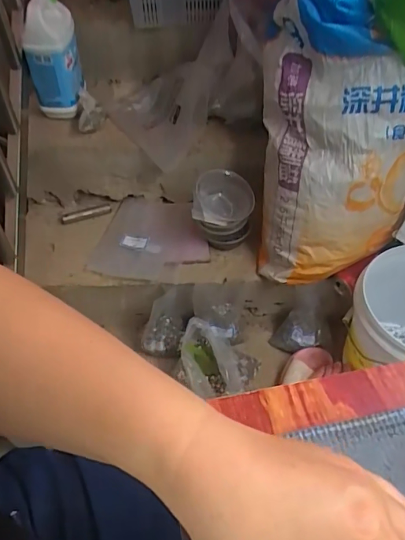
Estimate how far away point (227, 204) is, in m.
0.925
